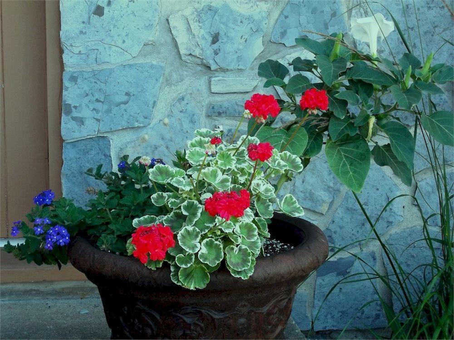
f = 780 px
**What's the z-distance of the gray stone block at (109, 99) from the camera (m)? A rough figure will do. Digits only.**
1.8

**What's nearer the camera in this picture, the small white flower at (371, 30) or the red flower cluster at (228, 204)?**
red flower cluster

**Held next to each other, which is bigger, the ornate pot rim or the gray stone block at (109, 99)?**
ornate pot rim

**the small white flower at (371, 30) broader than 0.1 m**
No.

